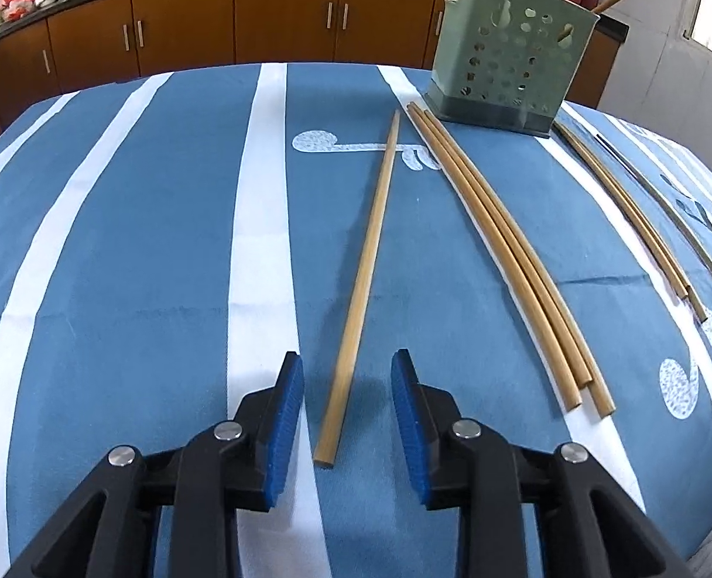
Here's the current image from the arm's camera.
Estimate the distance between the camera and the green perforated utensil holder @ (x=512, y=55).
approx. 23.4cm
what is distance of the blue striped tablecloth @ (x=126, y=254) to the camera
approx. 15.3cm
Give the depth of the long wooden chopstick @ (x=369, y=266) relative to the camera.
approx. 16.3cm
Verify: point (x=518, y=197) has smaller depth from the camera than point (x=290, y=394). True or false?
false
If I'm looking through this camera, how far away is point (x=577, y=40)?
approx. 21.5cm
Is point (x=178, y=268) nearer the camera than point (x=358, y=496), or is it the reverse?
point (x=358, y=496)
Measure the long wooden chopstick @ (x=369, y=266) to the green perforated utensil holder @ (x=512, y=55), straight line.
approx. 23.3cm
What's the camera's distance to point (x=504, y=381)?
approx. 13.6cm
